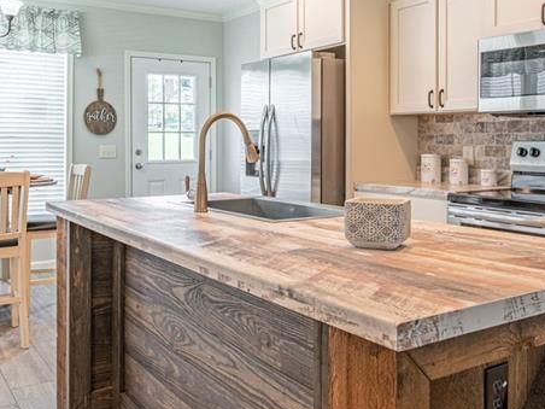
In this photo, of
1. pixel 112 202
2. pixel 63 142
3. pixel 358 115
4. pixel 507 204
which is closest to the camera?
pixel 112 202

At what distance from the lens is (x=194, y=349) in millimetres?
1841

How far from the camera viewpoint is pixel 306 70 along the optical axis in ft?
12.3

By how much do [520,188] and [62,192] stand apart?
3.85 meters

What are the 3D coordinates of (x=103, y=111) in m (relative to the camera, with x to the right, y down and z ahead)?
(-1.60, -0.88, 5.30)

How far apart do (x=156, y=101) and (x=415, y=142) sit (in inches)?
107

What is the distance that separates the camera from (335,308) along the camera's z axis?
97 centimetres

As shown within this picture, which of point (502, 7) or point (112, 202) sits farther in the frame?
point (502, 7)

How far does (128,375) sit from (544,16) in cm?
253

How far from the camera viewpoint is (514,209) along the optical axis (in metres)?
2.80

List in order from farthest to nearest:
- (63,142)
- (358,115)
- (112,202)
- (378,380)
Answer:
(63,142)
(358,115)
(112,202)
(378,380)

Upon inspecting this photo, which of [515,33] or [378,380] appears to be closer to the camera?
[378,380]

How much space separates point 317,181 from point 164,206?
1.69m

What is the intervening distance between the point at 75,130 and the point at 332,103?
2625mm

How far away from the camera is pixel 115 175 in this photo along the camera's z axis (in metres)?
5.46

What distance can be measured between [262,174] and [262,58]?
0.91m

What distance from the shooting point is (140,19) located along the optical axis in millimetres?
5442

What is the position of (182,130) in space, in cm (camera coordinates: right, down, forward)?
(-93, -77, 585)

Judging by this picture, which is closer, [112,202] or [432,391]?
[432,391]

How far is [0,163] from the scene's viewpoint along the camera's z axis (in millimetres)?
4825

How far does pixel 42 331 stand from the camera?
363 centimetres

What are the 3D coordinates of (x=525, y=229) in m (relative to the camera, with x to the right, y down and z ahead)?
(1.15, 0.10, 2.75)

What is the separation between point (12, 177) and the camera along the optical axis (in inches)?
128
